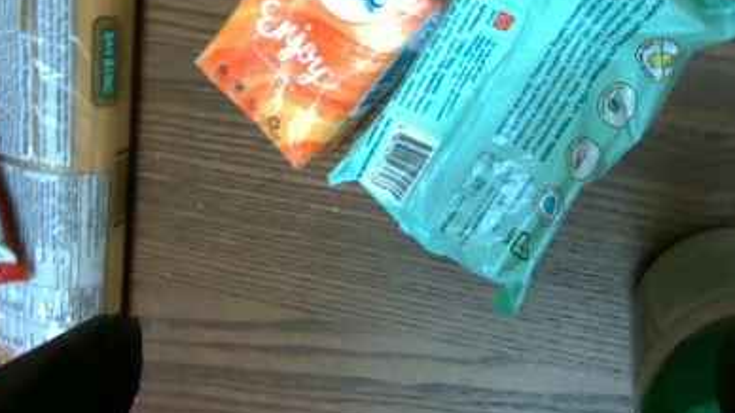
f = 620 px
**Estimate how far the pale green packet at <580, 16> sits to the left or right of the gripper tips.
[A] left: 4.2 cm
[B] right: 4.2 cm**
[B] right: 4.2 cm

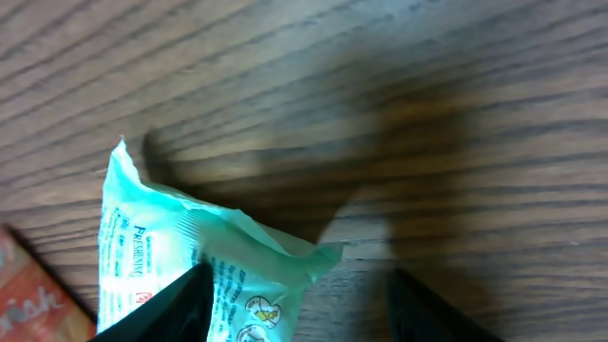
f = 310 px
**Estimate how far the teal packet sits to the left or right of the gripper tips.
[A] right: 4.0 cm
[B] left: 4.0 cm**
[B] left: 4.0 cm

